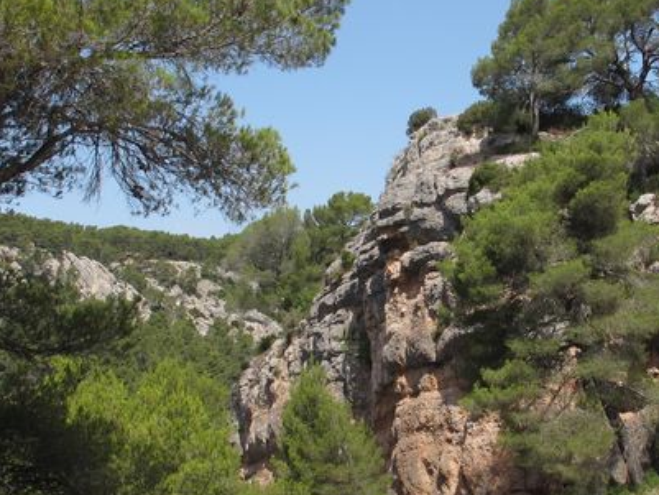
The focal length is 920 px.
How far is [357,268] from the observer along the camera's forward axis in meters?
31.7

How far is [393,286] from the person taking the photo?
29.3m

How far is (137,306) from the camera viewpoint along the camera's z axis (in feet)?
35.2

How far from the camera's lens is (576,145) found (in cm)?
2051

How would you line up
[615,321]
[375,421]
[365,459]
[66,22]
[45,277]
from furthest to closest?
[375,421]
[365,459]
[615,321]
[45,277]
[66,22]

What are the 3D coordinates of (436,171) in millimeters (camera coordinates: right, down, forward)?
(3518, -2429, 30049)

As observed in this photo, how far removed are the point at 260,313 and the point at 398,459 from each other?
39.3 m

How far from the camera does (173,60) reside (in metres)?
8.43

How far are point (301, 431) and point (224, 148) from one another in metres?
16.8

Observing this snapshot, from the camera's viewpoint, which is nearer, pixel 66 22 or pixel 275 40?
pixel 66 22

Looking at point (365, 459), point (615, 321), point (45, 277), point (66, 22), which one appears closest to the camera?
point (66, 22)

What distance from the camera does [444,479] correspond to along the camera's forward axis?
26593 mm

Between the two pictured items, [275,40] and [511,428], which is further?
[511,428]

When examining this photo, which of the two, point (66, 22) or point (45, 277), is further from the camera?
point (45, 277)

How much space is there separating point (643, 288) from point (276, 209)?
1282cm

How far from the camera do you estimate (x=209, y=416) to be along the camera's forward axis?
90.0 ft

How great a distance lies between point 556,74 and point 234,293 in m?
43.2

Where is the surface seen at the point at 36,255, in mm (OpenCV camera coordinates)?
(-3735, 134, 12350)

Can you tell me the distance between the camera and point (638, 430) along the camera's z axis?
1995 centimetres

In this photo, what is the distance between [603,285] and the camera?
19205mm

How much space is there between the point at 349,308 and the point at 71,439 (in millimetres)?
23042

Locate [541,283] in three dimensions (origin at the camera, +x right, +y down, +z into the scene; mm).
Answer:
(4478, 762, 19078)

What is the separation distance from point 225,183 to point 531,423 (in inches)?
492
